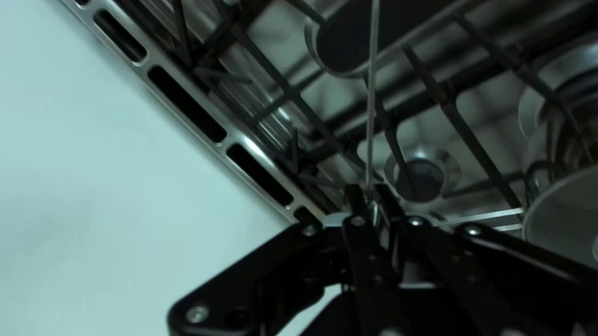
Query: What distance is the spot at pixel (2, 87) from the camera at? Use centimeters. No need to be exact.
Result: 40 centimeters
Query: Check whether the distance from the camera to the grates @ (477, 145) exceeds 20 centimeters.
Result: yes
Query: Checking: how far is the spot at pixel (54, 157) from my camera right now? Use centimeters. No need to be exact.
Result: 41 centimeters
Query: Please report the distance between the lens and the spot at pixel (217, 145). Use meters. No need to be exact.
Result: 0.52 meters
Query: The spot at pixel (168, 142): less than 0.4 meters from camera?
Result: no
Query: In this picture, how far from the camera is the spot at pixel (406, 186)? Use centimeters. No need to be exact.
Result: 50 centimeters
